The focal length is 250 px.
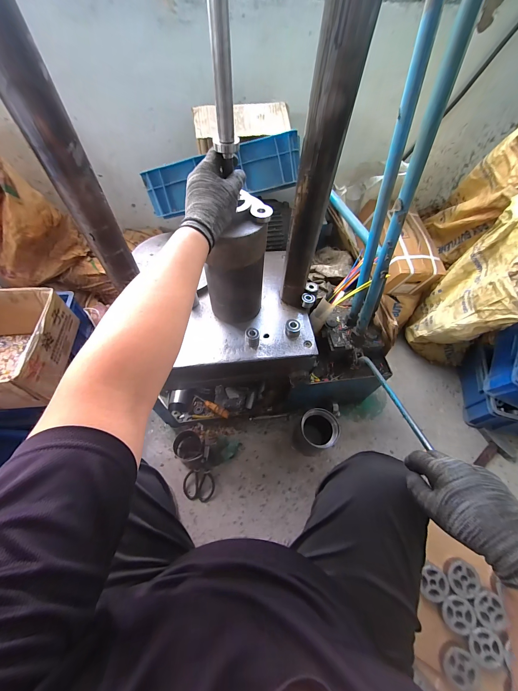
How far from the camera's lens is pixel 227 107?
0.346 meters

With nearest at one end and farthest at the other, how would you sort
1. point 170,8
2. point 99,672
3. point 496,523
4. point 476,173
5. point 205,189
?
point 99,672 < point 496,523 < point 205,189 < point 170,8 < point 476,173

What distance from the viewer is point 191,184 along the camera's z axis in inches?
15.24

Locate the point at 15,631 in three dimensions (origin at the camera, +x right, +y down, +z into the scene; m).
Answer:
(-0.131, 0.154, 0.137)

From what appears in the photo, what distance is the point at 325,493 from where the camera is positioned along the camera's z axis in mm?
498

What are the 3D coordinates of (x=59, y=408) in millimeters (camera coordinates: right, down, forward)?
(-174, 55, 223)

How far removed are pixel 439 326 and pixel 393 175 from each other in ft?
2.094

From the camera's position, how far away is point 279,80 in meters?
0.778

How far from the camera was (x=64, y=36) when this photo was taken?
63.7 centimetres

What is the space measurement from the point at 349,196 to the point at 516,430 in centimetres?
113.5

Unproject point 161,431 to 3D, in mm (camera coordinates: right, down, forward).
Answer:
(-357, 313, 929)

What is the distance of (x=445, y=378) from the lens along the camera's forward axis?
1110mm

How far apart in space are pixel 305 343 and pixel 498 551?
44.7cm

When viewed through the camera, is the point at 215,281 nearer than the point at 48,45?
Yes

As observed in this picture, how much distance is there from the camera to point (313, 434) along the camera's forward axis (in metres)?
0.986

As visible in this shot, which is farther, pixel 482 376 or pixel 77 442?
pixel 482 376

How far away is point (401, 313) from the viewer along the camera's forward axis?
1090mm

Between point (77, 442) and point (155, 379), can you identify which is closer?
point (77, 442)

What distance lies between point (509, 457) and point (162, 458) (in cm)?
126.8

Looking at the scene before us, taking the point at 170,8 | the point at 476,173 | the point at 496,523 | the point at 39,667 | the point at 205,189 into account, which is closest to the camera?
the point at 39,667

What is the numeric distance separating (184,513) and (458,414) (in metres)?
1.099

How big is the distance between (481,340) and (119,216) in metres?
1.584

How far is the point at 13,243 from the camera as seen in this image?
2.799 ft
